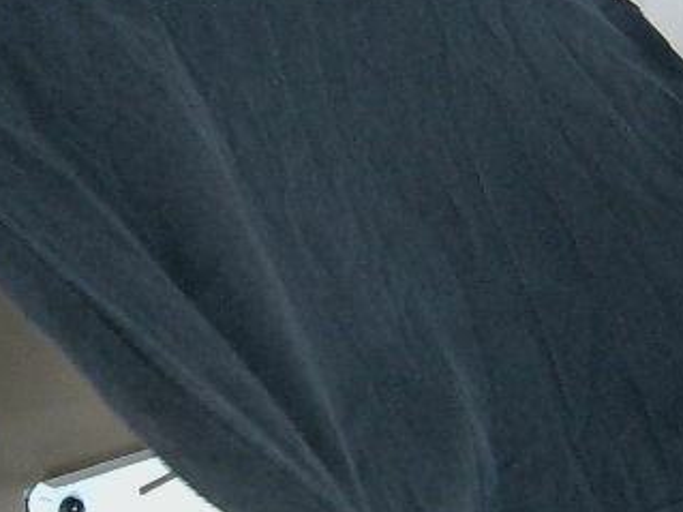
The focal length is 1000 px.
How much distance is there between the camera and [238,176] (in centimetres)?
40.0

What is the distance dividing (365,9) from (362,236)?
111 millimetres

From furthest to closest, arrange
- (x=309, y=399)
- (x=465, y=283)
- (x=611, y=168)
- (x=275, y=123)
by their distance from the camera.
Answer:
(x=611, y=168) > (x=465, y=283) > (x=275, y=123) > (x=309, y=399)

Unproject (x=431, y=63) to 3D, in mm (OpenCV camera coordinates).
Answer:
(45, -96, 500)

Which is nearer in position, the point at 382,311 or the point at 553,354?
the point at 382,311

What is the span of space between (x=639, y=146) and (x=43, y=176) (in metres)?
0.425

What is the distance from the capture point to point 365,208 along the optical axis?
45.1 centimetres

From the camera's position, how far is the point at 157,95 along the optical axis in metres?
0.363

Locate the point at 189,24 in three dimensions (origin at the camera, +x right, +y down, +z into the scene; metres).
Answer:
(-0.061, -0.093, 0.402)

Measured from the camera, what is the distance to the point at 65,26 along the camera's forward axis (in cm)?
34.3

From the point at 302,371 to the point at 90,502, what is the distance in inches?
3.93

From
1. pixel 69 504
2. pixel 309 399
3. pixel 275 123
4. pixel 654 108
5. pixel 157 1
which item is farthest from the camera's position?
pixel 654 108

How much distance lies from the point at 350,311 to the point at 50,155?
0.503 feet

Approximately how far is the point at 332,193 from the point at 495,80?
14.2cm

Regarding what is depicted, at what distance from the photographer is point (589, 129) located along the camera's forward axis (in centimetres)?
59.3

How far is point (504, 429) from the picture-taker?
491 millimetres

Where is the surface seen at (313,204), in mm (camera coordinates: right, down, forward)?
(-12, -22, 431)

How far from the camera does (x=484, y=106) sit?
52.2 centimetres

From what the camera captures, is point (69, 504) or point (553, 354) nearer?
point (69, 504)

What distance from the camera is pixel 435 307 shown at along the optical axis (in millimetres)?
468

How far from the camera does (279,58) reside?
43.4cm

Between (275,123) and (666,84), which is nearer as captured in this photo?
(275,123)
